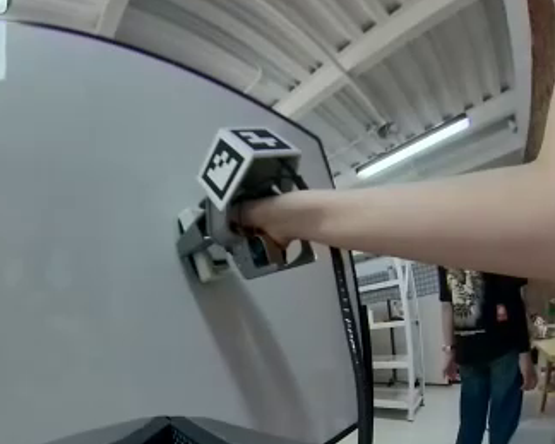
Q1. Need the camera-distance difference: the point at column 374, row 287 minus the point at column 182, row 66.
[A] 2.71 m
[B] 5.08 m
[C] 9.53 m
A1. A

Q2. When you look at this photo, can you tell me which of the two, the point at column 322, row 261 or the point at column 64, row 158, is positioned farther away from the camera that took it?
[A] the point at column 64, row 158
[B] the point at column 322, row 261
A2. B

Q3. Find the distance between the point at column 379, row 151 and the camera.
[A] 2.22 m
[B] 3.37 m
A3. B

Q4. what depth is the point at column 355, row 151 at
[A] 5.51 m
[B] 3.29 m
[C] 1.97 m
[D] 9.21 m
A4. B

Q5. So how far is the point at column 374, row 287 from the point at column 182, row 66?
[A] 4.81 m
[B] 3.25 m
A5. B

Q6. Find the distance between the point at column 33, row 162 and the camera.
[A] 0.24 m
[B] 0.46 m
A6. A

